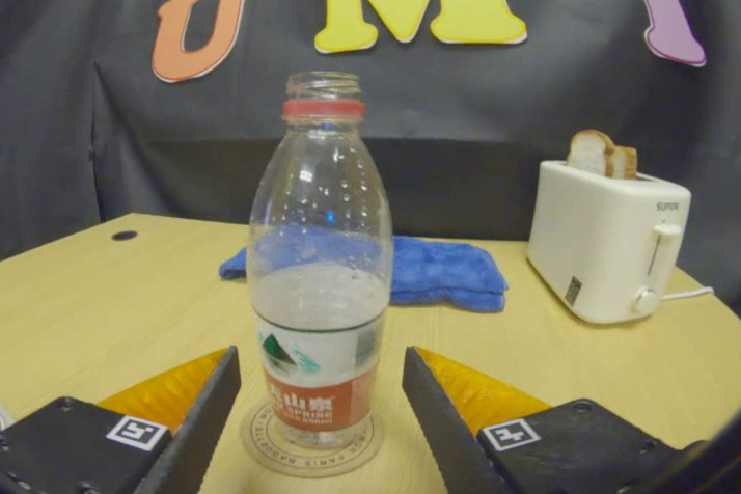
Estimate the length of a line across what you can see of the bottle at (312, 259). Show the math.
Real span: about 5.8 cm
Opposite edges: (247, 259), (391, 259)
Span in the image = 391 - 247 = 144 px
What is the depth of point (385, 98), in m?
0.476
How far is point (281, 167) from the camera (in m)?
0.127
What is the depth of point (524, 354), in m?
0.239
